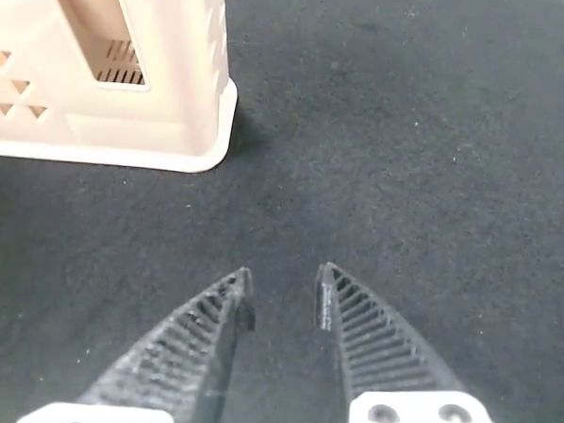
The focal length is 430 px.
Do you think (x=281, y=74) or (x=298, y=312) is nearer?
(x=298, y=312)

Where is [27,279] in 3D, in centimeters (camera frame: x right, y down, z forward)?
(-11.4, 3.1, 19.4)

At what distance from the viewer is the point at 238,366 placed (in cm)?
18.0

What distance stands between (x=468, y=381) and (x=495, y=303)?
37 mm

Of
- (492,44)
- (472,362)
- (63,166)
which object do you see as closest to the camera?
(472,362)

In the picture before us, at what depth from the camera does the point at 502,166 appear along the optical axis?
22.4 cm

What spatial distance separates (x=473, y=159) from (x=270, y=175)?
0.11 m

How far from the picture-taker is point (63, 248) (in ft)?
0.66

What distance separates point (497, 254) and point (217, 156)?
5.70 inches

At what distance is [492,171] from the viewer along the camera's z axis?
223 mm

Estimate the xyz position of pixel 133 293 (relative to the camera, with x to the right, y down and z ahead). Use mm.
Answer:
(-66, 36, 192)

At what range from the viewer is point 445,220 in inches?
8.27

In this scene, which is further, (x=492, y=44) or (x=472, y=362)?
(x=492, y=44)

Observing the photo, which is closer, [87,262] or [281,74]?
[87,262]

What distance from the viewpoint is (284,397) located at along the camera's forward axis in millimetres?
175

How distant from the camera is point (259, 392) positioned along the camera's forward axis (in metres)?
0.17

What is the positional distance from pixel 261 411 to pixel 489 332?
10.3 cm

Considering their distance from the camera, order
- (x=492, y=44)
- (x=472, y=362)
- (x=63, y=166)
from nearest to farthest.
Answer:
(x=472, y=362), (x=63, y=166), (x=492, y=44)

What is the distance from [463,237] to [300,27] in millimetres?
157

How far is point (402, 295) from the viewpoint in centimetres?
19.4

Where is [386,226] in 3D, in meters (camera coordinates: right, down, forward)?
(0.051, 0.007, 0.208)

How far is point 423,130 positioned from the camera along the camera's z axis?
9.16 inches

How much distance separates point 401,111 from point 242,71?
9.3 cm
